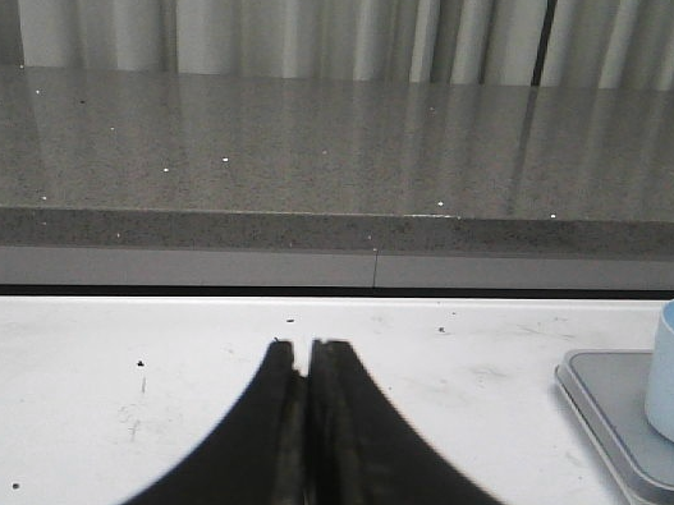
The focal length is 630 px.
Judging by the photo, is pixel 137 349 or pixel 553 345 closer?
pixel 137 349

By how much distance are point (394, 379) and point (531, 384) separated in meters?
0.12

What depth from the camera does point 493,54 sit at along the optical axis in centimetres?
118.3

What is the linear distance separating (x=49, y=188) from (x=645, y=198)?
24.57 inches

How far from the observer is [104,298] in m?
0.63

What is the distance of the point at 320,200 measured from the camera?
643mm

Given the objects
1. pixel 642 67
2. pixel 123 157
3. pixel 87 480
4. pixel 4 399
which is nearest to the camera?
pixel 87 480

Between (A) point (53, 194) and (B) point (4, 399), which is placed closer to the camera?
(B) point (4, 399)

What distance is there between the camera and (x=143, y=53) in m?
1.13

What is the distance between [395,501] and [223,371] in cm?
48.5

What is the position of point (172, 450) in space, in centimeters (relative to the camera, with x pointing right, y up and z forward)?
(-11.9, -14.3, 45.2)

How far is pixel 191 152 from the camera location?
0.75 metres

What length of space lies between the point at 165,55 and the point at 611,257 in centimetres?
86.8

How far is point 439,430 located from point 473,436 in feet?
0.08

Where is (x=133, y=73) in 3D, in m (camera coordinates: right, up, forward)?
(-0.368, 0.324, 1.123)

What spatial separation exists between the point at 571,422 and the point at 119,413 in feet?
1.16

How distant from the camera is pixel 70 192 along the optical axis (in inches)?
24.58

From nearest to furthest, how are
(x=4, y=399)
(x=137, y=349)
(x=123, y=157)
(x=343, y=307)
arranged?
1. (x=4, y=399)
2. (x=137, y=349)
3. (x=343, y=307)
4. (x=123, y=157)

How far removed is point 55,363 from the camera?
0.53 m

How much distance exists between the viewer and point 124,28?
1.09m

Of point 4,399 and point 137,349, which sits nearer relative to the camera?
point 4,399

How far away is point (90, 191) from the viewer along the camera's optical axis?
0.63 metres

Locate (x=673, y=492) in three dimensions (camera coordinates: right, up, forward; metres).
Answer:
(0.210, -0.150, 0.405)
